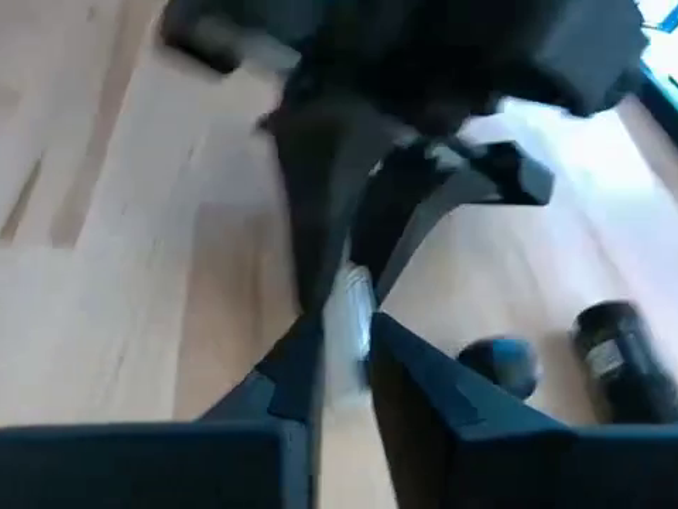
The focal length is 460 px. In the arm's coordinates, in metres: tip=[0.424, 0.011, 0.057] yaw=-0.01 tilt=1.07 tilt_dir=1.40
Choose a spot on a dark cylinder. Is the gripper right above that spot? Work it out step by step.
Dark cylinder: at (619, 359)
Where the gripper would land: (287, 426)
Gap right in the picture ~ 0.140 m
Gap up in the picture ~ 0.033 m
Picture right, in the arm's axes = (cos(yaw), sin(yaw)) = (cos(-0.01), sin(-0.01)) = (1.000, -0.010)
Picture up, in the arm's axes = (-sin(yaw), cos(yaw)) = (0.010, 1.000)
Move = gap right * picture right + gap up * picture up = 0.140 * (1.000, -0.010) + 0.033 * (0.010, 1.000) = (0.140, 0.032) m
Goal = tip + move = (0.424, 0.011) + (0.140, 0.032) = (0.564, 0.043) m
Distance to move = sqrt(0.140**2 + 0.032**2) = 0.144 m
Lined up (within 0.02 m)? 0.144 >= 0.02, so no
